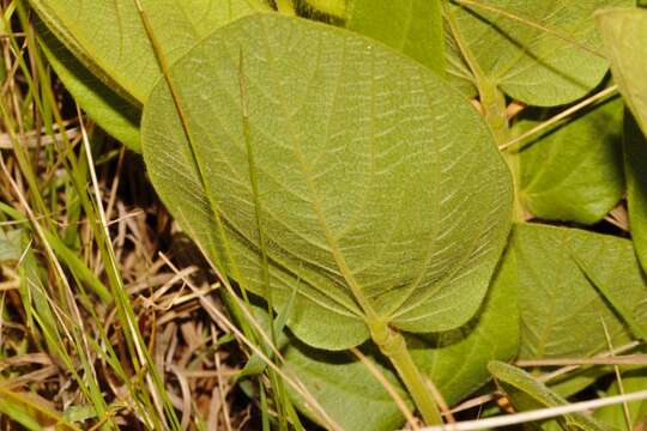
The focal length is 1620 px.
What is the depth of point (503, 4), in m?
0.366
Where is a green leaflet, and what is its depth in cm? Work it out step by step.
Position in the image: (333, 176)
Opposite edges: (171, 72), (488, 277)
Apparent size = √((488 − 171)² + (277 − 72)²) = 378 px
True size ≈ 7.9 cm
Depth = focal length × true size / apparent size = 1620 × 7.9 / 378 = 33.9 cm
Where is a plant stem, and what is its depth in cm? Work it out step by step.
Position in the image: (501, 137)
Opposite edges: (484, 78), (524, 220)
Apparent size = √((524 − 484)² + (220 − 78)²) = 148 px
True size ≈ 3.6 cm
Depth = focal length × true size / apparent size = 1620 × 3.6 / 148 = 39.4 cm
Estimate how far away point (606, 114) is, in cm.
39.0
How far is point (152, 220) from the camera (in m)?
0.468
